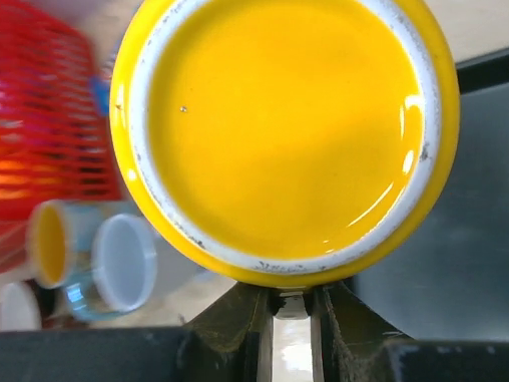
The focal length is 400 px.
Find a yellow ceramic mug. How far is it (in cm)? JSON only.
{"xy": [284, 115], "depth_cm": 9.3}
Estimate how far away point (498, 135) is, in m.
0.27
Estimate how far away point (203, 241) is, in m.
0.10
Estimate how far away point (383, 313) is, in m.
0.31
